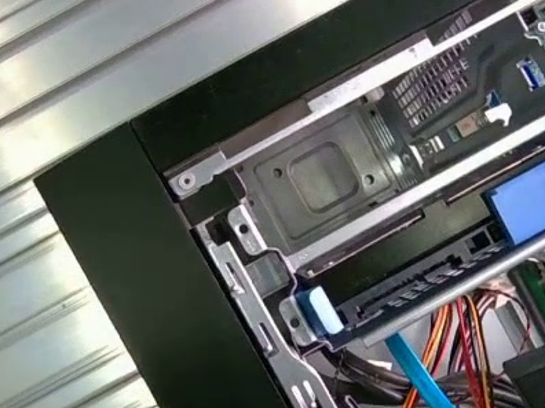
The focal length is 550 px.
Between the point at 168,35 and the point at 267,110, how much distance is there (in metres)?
0.21

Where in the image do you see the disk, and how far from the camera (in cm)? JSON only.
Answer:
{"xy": [430, 282], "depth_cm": 20.0}

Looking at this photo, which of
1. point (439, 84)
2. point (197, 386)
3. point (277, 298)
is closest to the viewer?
point (197, 386)

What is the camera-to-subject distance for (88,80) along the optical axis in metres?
0.35

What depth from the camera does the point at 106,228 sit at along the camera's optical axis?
0.17 metres

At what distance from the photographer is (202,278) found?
0.558 feet

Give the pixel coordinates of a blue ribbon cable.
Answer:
[441,400]

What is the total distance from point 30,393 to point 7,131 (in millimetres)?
171

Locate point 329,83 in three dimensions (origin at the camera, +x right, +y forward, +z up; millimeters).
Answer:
(18, 178, 38)

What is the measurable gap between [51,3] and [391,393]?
0.31m

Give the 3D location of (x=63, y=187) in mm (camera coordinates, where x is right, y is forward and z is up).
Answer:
(-66, 170, 5)

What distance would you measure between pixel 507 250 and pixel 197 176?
0.12 m

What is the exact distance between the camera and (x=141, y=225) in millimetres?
170

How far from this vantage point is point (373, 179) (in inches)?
13.79

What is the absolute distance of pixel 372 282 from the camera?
0.19 meters

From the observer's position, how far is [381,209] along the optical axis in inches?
7.65

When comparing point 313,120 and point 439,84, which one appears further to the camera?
point 439,84

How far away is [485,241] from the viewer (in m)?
0.20

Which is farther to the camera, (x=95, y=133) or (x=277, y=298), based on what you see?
(x=95, y=133)
